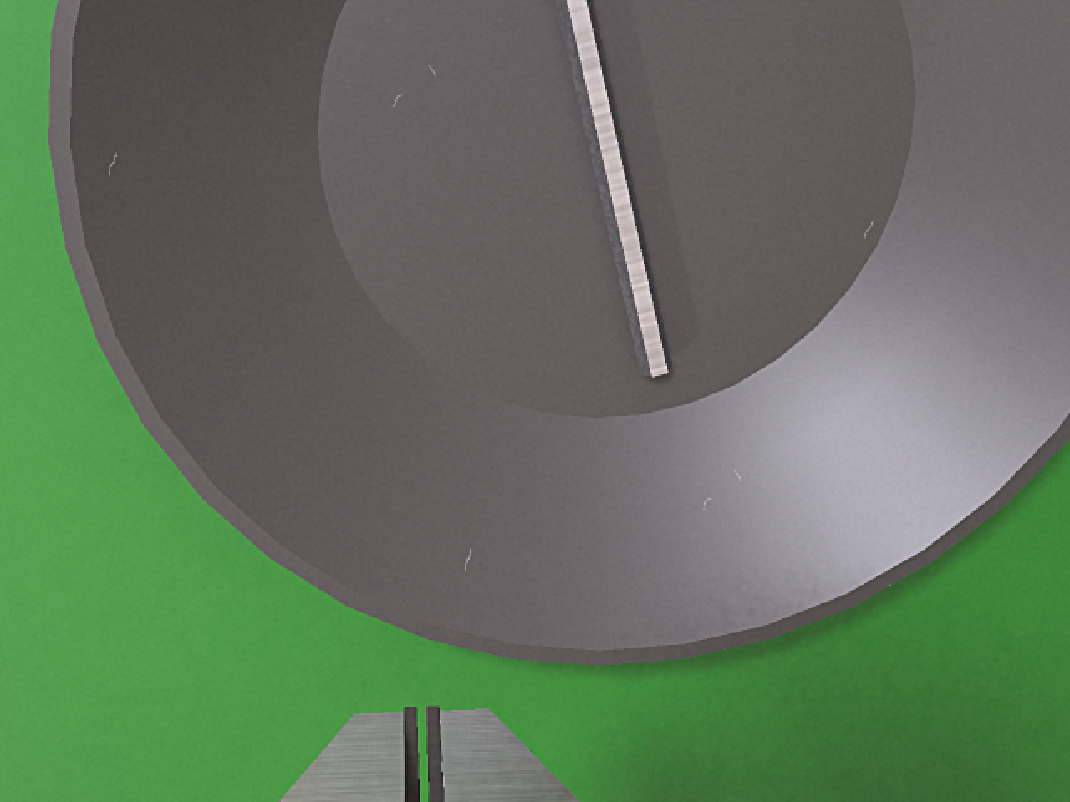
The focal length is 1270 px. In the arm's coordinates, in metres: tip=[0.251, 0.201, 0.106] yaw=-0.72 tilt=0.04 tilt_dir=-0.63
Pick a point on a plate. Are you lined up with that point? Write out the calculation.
Plate: pixel (470, 324)
Where the gripper would land: (387, 353)
Offset right in the picture ≈ 0.015 m
Offset up in the picture ≈ 0.004 m
Picture right, in the arm's axes = (cos(yaw), sin(yaw)) = (cos(-0.72), sin(-0.72)) = (0.752, -0.659)
Picture up, in the arm's axes = (-sin(yaw), cos(yaw)) = (0.659, 0.752)
Move = offset right * picture right + offset up * picture up = 0.015 * (0.752, -0.659) + 0.004 * (0.659, 0.752) = (0.014, -0.007) m
Target = tip + move = (0.251, 0.201) + (0.014, -0.007) = (0.265, 0.194) m
Length of the move = sqrt(0.014^2 + (-0.007)^2) = 0.016 m
Lined up (within 0.02 m)? 0.016 < 0.02, so yes
